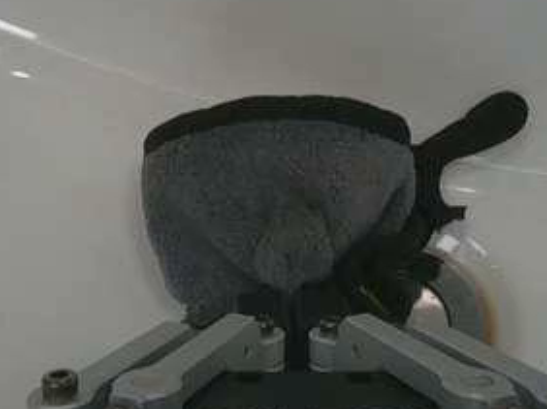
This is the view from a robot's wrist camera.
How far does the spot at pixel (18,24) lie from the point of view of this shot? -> Around 25.9 cm.
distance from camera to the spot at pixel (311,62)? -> Around 25.8 cm.
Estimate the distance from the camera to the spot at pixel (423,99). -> Around 25.9 cm.
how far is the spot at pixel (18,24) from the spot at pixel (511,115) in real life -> Around 17.4 cm.
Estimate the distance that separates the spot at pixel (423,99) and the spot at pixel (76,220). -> Around 12.6 cm.
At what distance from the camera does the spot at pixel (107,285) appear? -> Around 25.5 cm.
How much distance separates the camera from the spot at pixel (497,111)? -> Around 25.7 cm.
